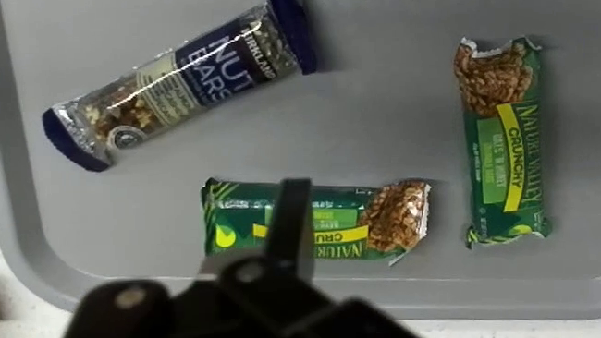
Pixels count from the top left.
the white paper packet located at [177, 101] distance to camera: white paper packet not found
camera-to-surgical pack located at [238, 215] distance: can't see any surgical pack
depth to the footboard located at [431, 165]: not found
